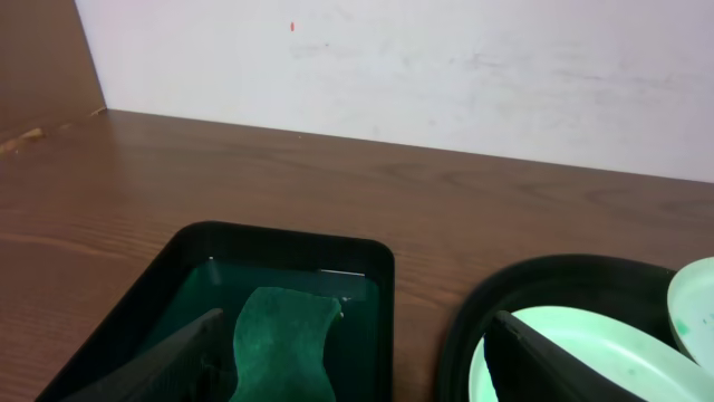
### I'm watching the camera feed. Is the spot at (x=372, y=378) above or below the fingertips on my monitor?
below

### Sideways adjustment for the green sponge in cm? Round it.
left 5

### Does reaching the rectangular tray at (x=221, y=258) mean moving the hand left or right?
left

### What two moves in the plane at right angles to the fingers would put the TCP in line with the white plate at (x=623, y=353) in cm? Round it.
right 20, down 15

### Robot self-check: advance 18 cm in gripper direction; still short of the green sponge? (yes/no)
no

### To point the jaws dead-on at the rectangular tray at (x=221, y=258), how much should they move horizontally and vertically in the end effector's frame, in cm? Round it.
left 13, down 12

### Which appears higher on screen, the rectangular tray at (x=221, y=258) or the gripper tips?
the rectangular tray at (x=221, y=258)

